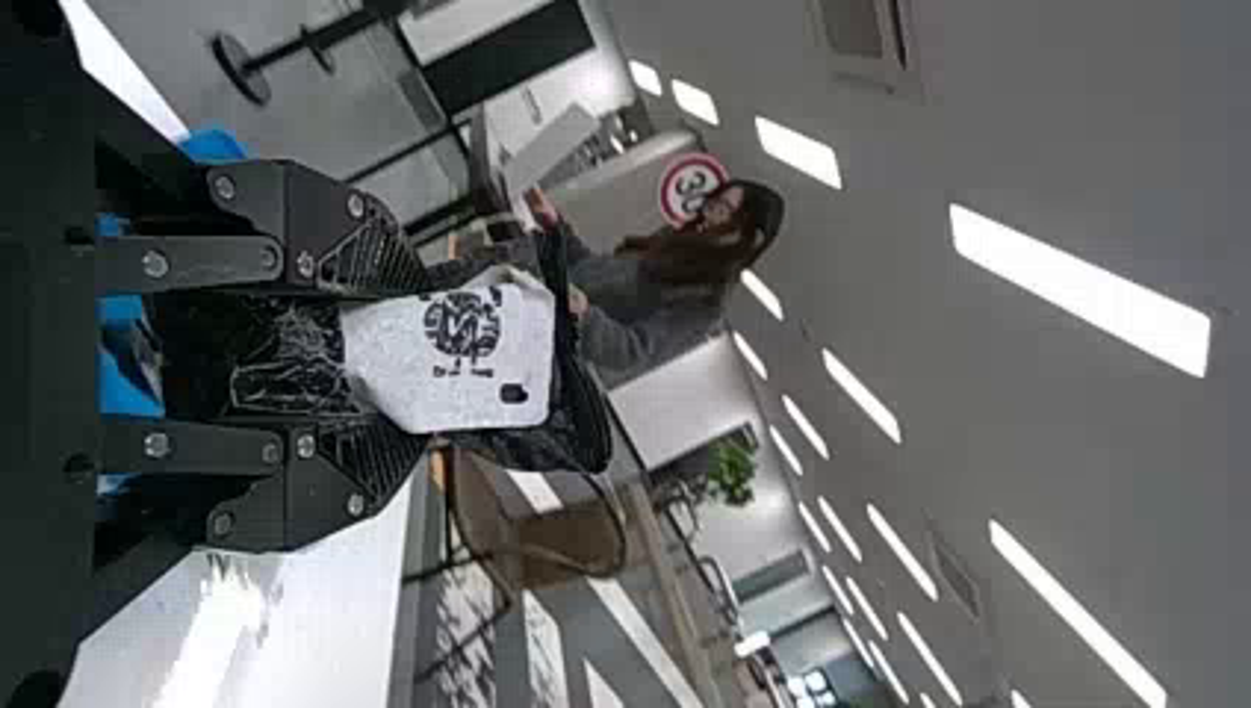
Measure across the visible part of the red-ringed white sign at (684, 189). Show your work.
True size ~ 45.1 cm
Edges: (661, 213), (713, 160)
Size in the image = sqrt((713 - 661)**2 + (213 - 160)**2) = 74 px
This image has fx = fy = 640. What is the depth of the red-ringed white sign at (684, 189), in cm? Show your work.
Depth = focal length * true size / size in the image = 640 * 45.1 / 74 = 390.1 cm
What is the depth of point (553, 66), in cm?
756.5
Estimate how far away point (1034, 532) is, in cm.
372.9
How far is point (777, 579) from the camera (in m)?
8.290
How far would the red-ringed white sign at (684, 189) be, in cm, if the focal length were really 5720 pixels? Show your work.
Depth = focal length * true size / size in the image = 5720 * 45.1 / 74 = 3486.1 cm
